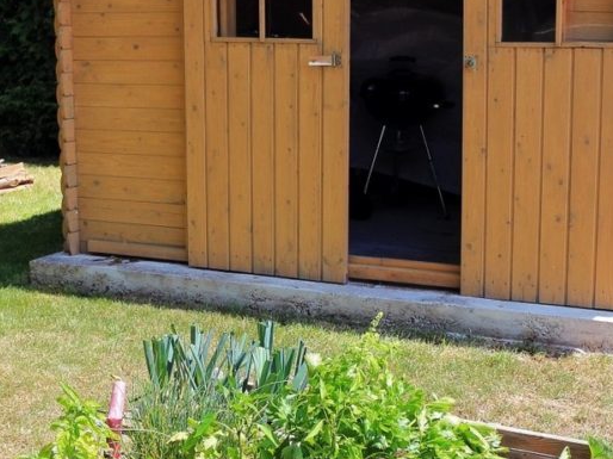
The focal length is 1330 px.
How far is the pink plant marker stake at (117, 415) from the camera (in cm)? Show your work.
Edges: (121, 379), (111, 457)
True size ≈ 22.8 cm
Size in the image = sqrt((121 - 111)^2 + (457 - 379)^2) = 79 px
Distance from the camera = focal length * true size / size in the image = 1330 * 22.8 / 79 = 383.8 cm
